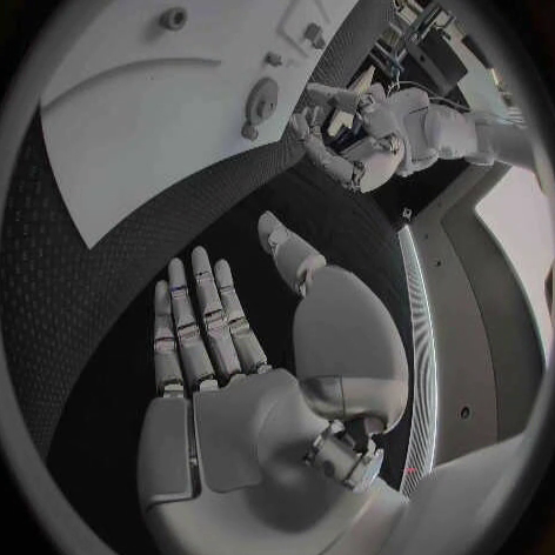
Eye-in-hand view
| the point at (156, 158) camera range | 4.1 inches |
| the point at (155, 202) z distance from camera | 5.7 inches |
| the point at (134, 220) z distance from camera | 5.0 inches |
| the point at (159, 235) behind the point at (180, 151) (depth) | 2.2 inches |
